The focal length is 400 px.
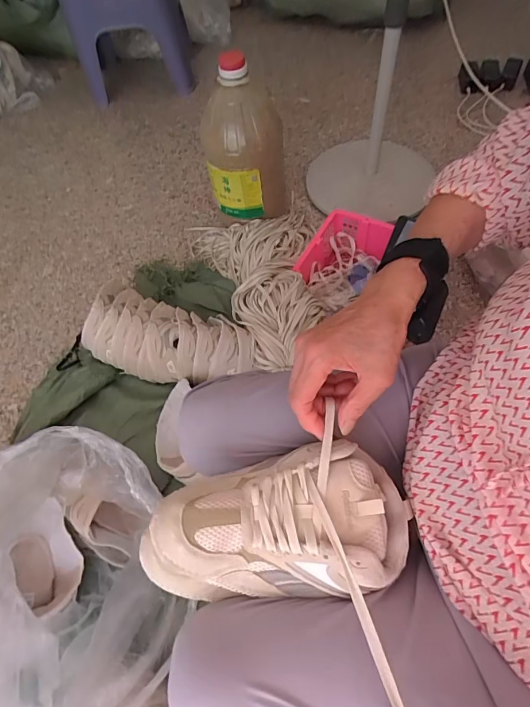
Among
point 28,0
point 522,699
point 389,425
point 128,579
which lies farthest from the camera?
point 28,0

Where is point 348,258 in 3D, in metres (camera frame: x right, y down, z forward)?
(0.243, -0.278, 1.149)

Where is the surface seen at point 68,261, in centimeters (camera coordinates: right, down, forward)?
(-55.8, -26.2, 112.8)

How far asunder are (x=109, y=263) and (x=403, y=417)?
3.243ft

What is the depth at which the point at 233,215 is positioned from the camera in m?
1.155

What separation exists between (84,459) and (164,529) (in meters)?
0.371

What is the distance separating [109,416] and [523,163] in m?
0.832

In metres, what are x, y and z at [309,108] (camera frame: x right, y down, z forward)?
(0.213, -1.174, 1.891)

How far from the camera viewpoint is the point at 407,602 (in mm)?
324

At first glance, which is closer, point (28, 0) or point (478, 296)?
point (478, 296)

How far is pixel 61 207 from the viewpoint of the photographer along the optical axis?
1302 mm

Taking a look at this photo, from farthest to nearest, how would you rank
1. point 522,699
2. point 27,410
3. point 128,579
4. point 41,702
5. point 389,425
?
point 27,410
point 128,579
point 41,702
point 389,425
point 522,699

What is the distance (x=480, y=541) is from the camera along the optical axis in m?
0.303

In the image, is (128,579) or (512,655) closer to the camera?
(512,655)

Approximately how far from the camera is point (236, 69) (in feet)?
3.089

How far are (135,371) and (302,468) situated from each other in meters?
0.620

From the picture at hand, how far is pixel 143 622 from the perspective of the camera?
55.8 cm

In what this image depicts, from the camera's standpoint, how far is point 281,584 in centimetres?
34.0

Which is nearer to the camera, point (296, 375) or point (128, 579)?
point (296, 375)

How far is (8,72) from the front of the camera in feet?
4.103

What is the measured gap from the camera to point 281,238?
1108 millimetres

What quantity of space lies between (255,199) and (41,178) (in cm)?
75.5

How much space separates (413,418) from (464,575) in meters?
0.139
